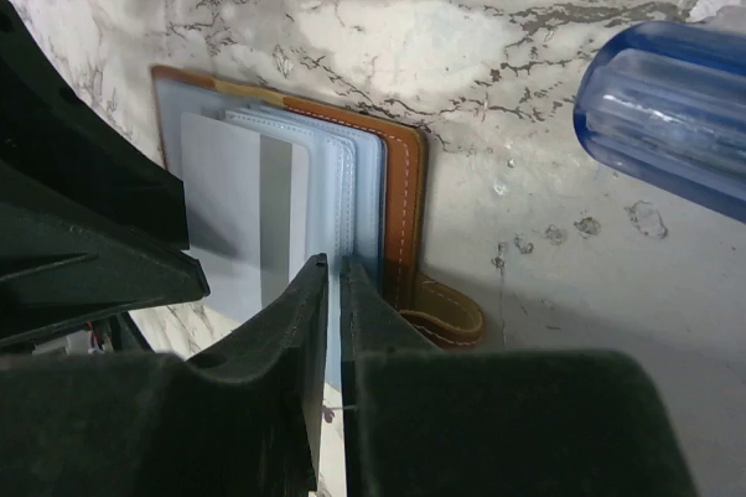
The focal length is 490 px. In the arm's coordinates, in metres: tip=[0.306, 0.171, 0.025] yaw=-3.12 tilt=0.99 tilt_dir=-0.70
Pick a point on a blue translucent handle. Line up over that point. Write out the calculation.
Blue translucent handle: at (659, 113)
Where the gripper would land: (365, 255)
Gap right in the image ≈ 0.085 m
Gap up in the image ≈ 0.052 m
Image right, in the arm's axes = (cos(yaw), sin(yaw)) = (cos(-3.12), sin(-3.12)) = (-1.000, -0.022)
Image up, in the arm's axes = (-sin(yaw), cos(yaw)) = (0.022, -1.000)
Move = gap right × image right + gap up × image up = 0.085 × (-1.000, -0.022) + 0.052 × (0.022, -1.000) = (-0.084, -0.054) m
Target = tip + move = (0.306, 0.171) + (-0.084, -0.054) = (0.222, 0.117) m
Length of the move = √((-0.084)² + (-0.054)²) = 0.100 m
Lined up before the move (within 0.02 m)? 0.100 ≥ 0.02, so no
